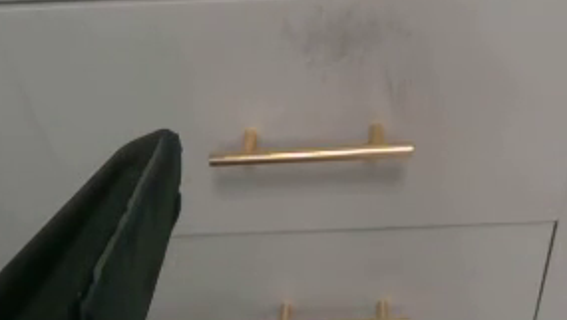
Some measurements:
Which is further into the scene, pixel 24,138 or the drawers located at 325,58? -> pixel 24,138
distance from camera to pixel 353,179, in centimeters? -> 53 cm
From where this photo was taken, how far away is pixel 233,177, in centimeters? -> 54 cm
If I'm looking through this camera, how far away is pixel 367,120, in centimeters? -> 49 cm
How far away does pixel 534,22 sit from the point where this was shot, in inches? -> 17 in
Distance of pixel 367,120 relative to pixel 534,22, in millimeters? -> 140 mm
